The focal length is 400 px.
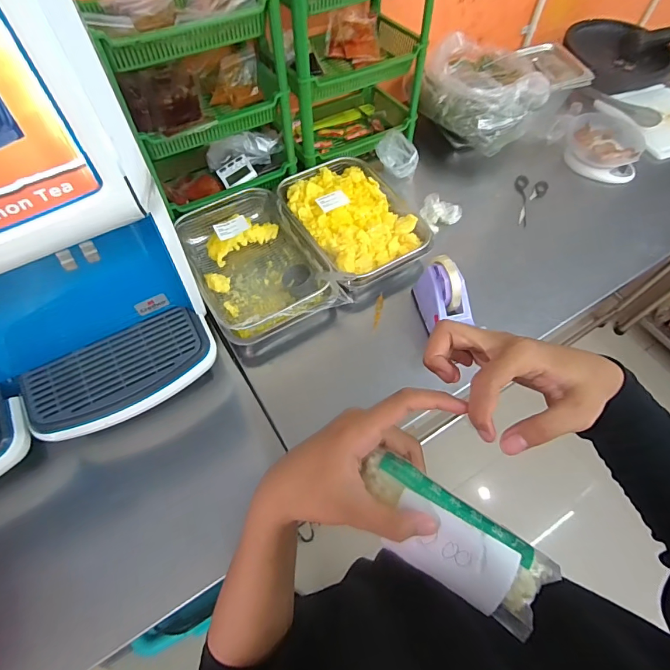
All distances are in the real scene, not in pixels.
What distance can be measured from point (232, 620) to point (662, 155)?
4.107ft

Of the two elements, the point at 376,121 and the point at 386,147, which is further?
the point at 376,121

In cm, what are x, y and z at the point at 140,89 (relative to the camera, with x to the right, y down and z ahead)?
(-32.8, -41.3, 67.3)

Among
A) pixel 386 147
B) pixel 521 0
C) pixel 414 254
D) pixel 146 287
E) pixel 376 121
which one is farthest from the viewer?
pixel 521 0

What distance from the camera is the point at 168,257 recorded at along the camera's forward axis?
1.626 ft

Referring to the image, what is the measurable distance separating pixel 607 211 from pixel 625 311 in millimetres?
966

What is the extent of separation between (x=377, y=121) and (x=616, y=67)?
753 mm

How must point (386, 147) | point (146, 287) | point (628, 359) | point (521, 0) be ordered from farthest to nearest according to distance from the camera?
point (628, 359)
point (521, 0)
point (386, 147)
point (146, 287)

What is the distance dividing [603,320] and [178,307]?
5.920ft

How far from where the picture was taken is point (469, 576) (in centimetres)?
25.1

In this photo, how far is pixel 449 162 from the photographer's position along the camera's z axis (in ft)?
3.318

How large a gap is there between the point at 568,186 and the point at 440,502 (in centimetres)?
97.1

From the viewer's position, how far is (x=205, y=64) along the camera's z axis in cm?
75.3

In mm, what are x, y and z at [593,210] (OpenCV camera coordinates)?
(603, -289, 931)

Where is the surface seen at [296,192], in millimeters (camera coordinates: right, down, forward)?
(-78, -289, 808)

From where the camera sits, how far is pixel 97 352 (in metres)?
0.582

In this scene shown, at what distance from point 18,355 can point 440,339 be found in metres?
0.608

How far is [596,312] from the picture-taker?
68.70 inches

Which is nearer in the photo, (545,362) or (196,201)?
(545,362)

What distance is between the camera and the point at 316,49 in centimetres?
85.1

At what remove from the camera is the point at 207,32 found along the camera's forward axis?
0.596 meters

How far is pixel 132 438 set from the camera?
0.711 meters

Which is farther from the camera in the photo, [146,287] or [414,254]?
[414,254]
